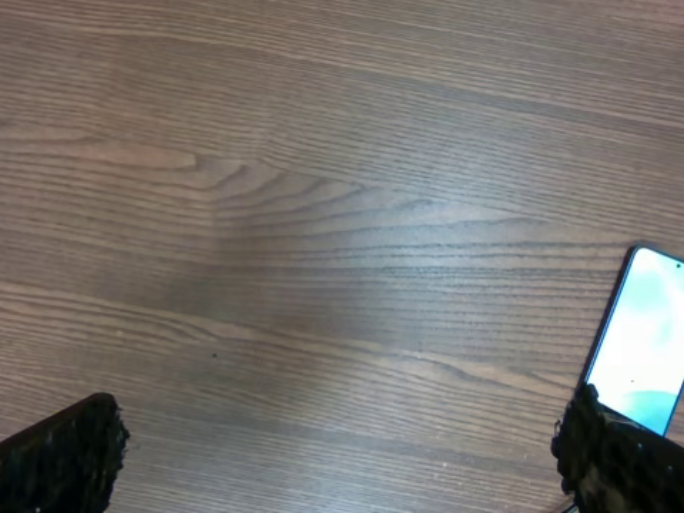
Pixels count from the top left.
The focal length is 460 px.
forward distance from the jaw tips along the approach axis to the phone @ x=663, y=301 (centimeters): 24.0
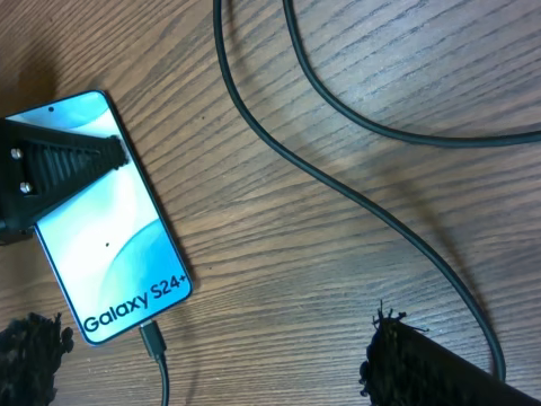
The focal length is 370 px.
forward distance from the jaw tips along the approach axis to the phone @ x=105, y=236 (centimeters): 14.1
